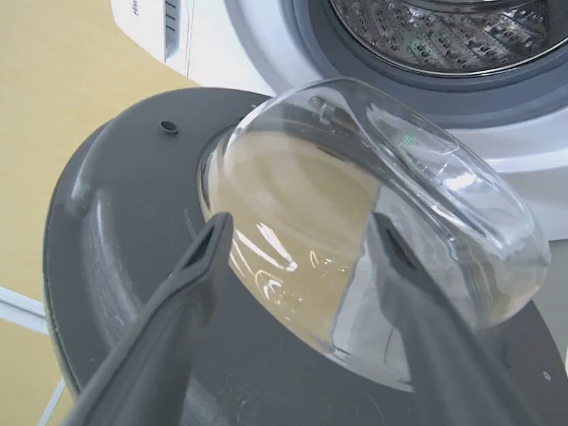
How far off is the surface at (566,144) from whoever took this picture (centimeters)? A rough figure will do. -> 38 cm.
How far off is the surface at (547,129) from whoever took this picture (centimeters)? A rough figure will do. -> 37 cm.
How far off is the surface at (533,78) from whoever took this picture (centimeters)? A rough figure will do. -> 34 cm.
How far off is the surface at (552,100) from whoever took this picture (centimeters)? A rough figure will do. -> 34 cm.
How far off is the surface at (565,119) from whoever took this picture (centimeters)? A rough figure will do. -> 35 cm.
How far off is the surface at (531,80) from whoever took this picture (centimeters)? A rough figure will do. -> 34 cm.
